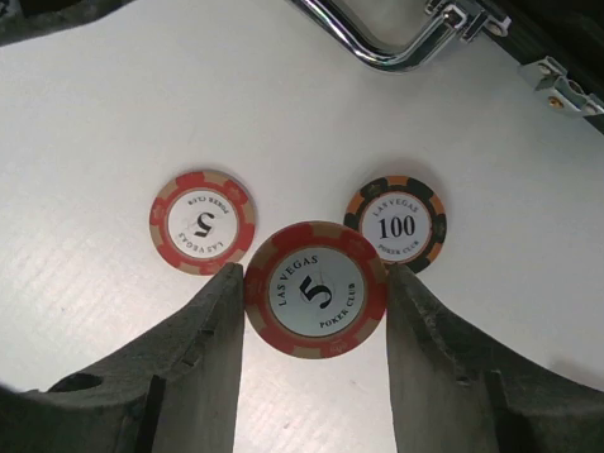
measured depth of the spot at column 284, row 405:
8.8 inches.
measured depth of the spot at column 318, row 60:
8.1 inches.
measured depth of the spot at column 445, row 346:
3.5 inches.
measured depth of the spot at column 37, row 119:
8.1 inches.
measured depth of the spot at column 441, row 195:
8.4 inches.
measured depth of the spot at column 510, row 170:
8.4 inches.
